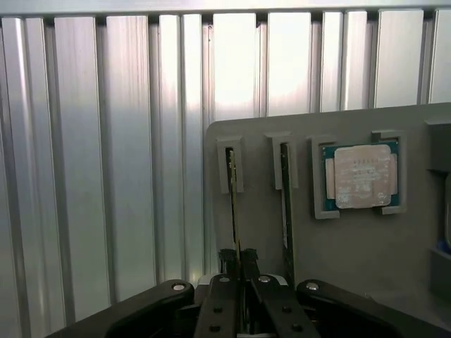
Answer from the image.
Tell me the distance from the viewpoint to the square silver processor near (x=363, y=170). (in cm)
18.9
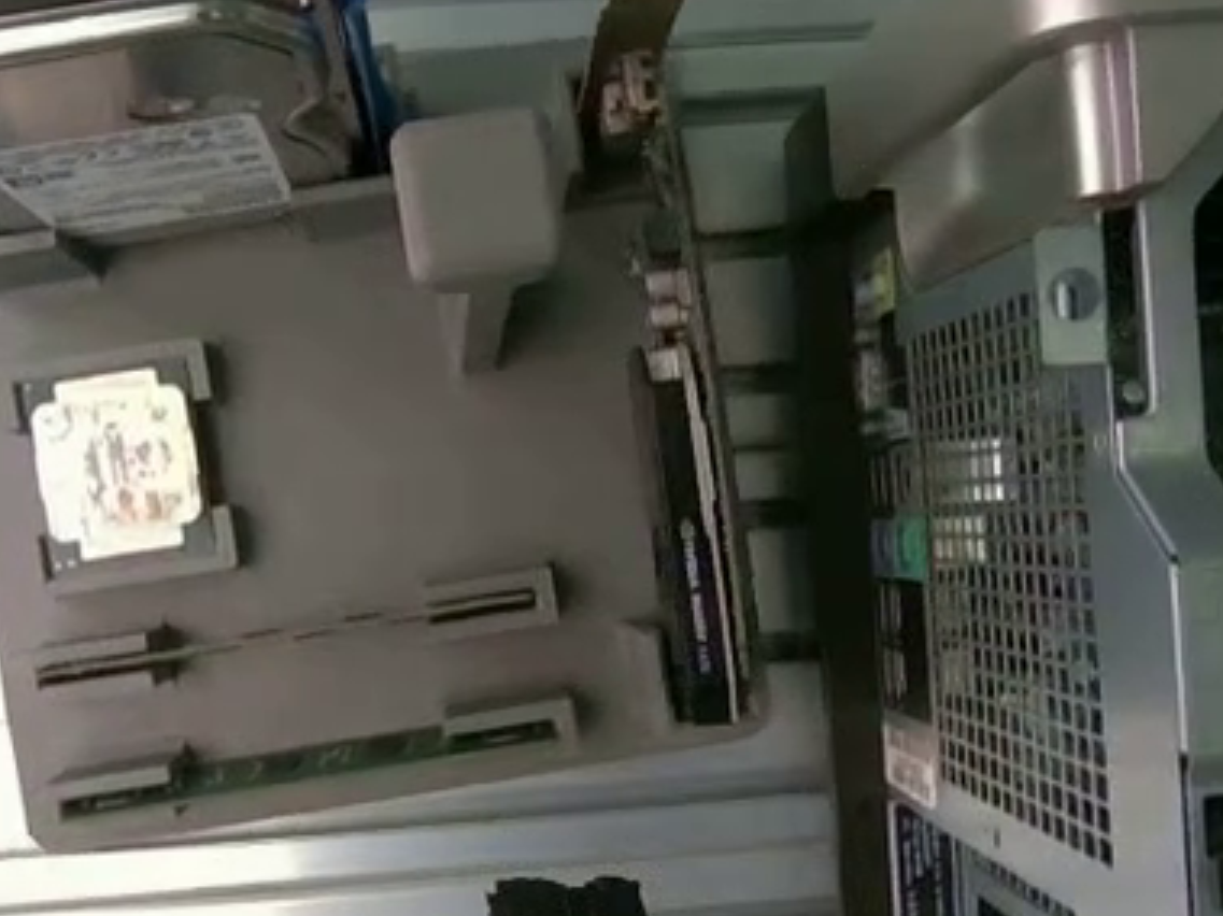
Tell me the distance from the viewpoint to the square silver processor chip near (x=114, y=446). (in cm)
34.7
